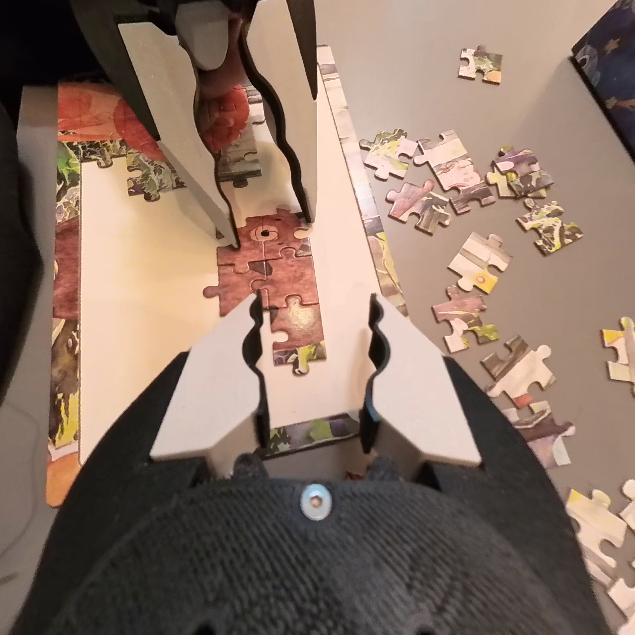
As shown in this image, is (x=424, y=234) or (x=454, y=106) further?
(x=454, y=106)

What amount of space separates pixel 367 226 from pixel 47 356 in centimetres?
21.4

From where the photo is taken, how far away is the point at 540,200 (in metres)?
0.194

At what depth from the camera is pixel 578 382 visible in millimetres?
161

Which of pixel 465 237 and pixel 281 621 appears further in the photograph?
pixel 465 237

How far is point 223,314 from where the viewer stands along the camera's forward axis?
0.166 meters

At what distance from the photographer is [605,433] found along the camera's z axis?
0.154m

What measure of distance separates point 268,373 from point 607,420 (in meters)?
0.201

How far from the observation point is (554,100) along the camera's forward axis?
0.707ft

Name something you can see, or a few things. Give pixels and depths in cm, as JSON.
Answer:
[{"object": "dark box", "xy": [605, 62], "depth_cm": 20.7}, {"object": "tray", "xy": [152, 265], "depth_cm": 17.3}]

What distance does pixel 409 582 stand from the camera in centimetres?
4.1

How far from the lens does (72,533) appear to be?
0.160ft

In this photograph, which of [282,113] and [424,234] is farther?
[424,234]

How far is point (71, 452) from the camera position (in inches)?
5.73

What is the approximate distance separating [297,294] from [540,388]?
0.158 m

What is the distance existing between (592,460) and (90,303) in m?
0.311

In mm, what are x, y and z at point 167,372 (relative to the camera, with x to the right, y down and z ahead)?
(-47, 17, 83)

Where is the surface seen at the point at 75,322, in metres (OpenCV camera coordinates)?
(-0.148, 0.003, 0.163)
